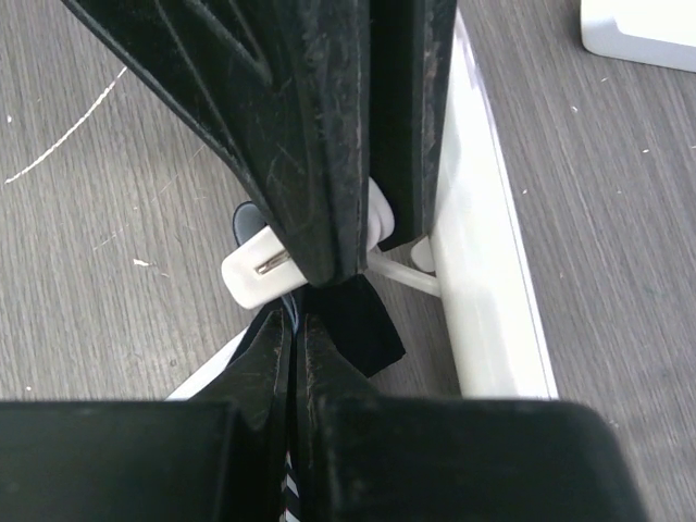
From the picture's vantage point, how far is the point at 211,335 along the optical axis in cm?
20.5

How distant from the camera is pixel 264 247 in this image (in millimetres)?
106

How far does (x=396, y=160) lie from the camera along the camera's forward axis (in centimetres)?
8.0

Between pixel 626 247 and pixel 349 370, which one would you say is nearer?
pixel 349 370

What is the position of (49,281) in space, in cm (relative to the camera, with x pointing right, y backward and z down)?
(-13.3, -19.7, 0.9)

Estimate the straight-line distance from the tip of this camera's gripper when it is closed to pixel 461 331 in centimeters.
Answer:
7.1

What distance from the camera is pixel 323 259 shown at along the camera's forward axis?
82 mm

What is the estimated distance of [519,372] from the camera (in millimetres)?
85

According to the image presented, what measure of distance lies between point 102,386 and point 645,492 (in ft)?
0.820

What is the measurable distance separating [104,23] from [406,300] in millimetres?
170

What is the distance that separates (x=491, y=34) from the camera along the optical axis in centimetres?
25.2

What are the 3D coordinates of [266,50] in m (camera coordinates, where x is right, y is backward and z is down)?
(-0.011, -0.063, -0.029)

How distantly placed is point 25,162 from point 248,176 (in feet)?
0.587

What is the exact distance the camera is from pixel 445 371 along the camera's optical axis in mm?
220

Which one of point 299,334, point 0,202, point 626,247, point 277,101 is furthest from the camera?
point 626,247

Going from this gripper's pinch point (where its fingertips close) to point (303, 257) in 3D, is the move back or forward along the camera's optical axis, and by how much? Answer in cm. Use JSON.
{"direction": "back", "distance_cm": 6.3}

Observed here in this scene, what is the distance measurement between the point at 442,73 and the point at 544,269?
0.603ft

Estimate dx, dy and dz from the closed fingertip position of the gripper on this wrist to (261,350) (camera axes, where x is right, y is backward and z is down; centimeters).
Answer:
(-0.2, 4.2, 0.1)

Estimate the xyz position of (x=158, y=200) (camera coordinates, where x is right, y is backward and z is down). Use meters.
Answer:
(-0.088, -0.210, -0.028)

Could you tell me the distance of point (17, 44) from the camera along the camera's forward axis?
0.211 metres

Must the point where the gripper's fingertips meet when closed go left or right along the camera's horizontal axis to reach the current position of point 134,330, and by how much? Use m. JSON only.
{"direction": "left", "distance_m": 0.077}

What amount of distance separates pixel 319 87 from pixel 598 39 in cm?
24.3

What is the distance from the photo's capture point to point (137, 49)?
80mm

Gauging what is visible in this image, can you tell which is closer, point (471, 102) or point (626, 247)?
point (471, 102)

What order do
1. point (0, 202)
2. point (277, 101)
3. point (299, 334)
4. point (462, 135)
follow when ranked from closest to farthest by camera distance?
1. point (277, 101)
2. point (462, 135)
3. point (299, 334)
4. point (0, 202)

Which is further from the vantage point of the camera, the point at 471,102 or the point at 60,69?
the point at 60,69
